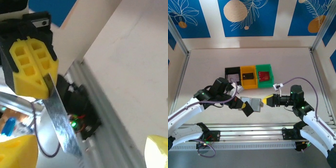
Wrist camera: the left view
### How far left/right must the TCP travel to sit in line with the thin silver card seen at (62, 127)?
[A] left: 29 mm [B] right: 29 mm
A

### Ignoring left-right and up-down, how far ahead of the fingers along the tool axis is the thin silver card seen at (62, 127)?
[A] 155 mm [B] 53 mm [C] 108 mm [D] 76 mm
D

